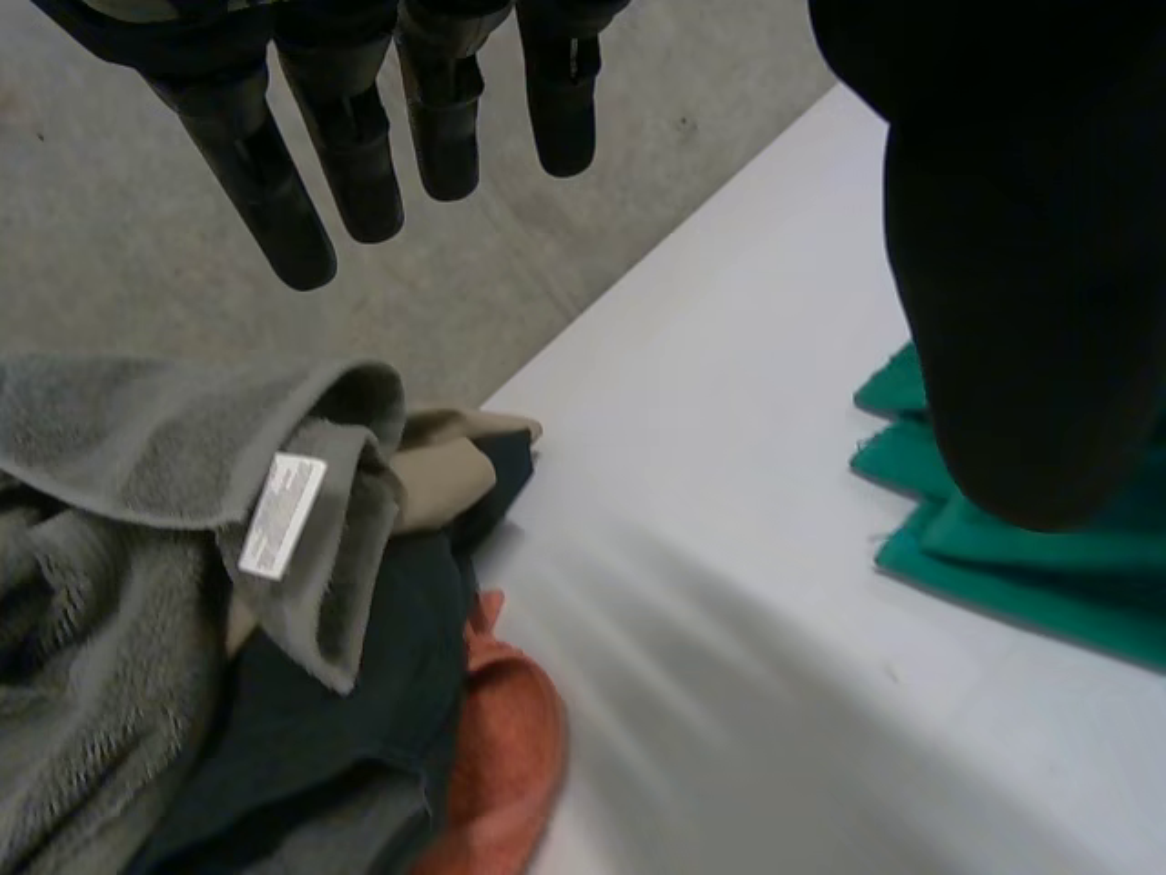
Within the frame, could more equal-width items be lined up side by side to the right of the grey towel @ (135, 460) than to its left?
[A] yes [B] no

[A] yes

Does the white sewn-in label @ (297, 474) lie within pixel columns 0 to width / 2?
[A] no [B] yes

[B] yes

